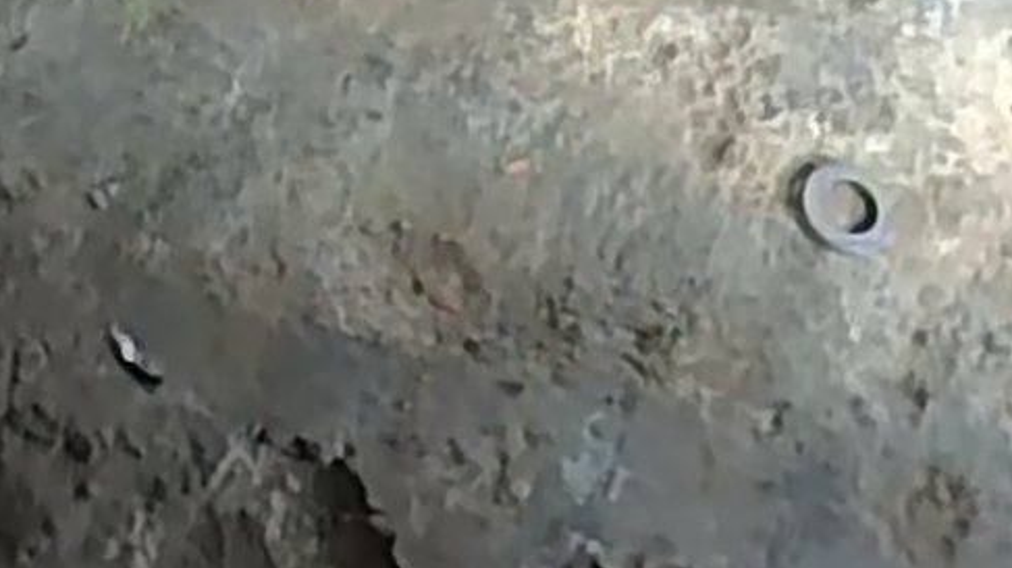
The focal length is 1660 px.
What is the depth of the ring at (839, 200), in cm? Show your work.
Opposite edges: (796, 204), (888, 204)
Actual span ≈ 4.3 cm
Apparent span = 888 − 796 = 92 px
Distance from the camera = focal length × actual span ÷ apparent span = 1660 × 4.3 ÷ 92 = 77.6 cm
